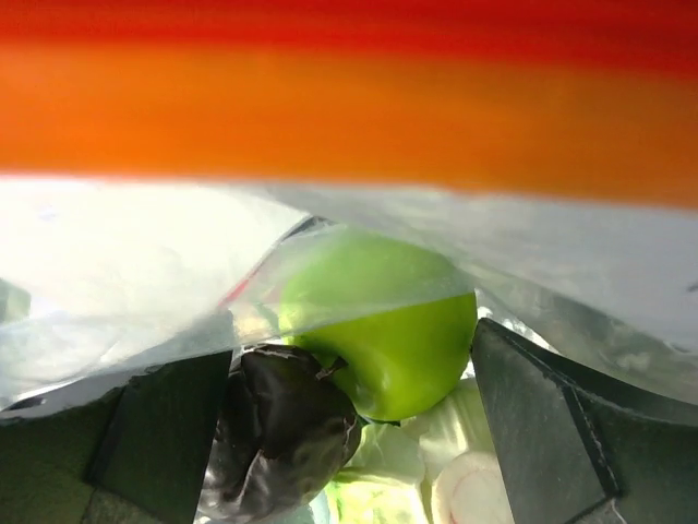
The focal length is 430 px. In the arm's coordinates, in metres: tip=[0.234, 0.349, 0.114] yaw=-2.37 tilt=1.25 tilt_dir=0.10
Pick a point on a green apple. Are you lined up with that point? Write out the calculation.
Green apple: at (406, 354)
Going straight down, the gripper lands at: (348, 322)
Gap right in the picture ≈ 0.028 m
Gap up in the picture ≈ -0.002 m
Picture right, in the arm's axes = (cos(yaw), sin(yaw)) = (cos(-2.37), sin(-2.37)) = (-0.717, -0.697)
Picture up, in the arm's axes = (-sin(yaw), cos(yaw)) = (0.697, -0.717)
Move = gap right * picture right + gap up * picture up = 0.028 * (-0.717, -0.697) + (-0.002) * (0.697, -0.717) = (-0.021, -0.018) m
Target = tip + move = (0.234, 0.349) + (-0.021, -0.018) = (0.213, 0.331) m
Distance to move = sqrt((-0.021)^2 + (-0.018)^2) = 0.028 m
Lined up (within 0.02 m)? 0.028 >= 0.02, so no
